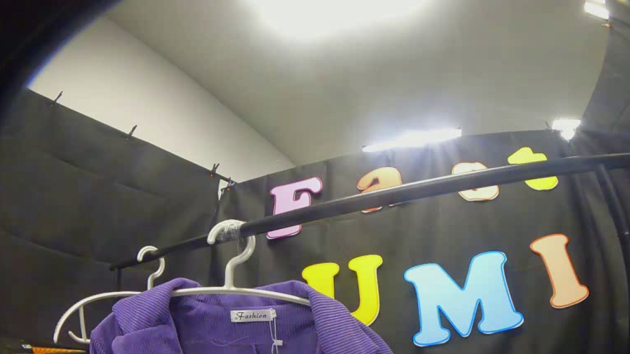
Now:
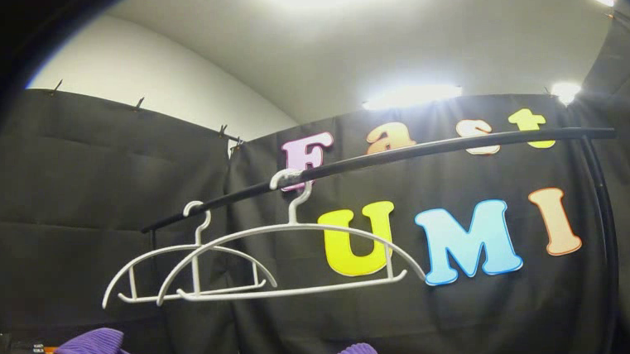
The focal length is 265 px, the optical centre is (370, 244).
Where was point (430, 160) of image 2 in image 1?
[423, 208]
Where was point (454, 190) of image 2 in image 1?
[449, 242]
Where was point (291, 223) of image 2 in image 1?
[228, 288]
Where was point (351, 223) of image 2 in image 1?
[336, 278]
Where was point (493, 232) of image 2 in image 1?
[491, 286]
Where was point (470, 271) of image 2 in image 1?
[464, 331]
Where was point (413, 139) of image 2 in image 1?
[404, 183]
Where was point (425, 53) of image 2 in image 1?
[423, 94]
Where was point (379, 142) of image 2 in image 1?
[370, 189]
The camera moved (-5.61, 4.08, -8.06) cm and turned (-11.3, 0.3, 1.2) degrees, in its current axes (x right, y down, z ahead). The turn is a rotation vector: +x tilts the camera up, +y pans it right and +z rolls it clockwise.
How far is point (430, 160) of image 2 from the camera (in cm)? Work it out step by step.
In image 1: (423, 208)
Lens distortion: too large to triangulate
Estimated depth ≈ 105.9 cm
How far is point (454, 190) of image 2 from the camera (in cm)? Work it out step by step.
In image 1: (449, 242)
Lens distortion: too large to triangulate
Estimated depth ≈ 98.5 cm
